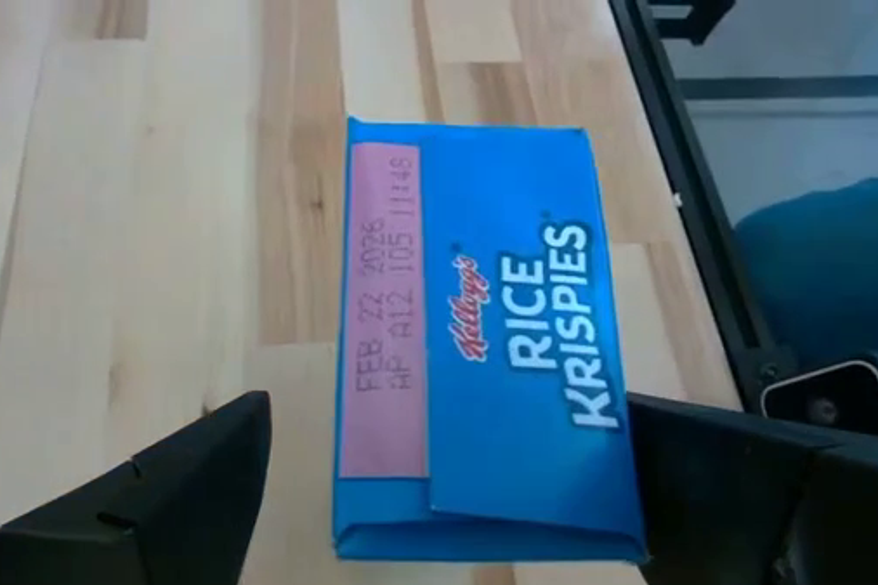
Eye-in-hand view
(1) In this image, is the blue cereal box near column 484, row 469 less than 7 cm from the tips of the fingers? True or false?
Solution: true
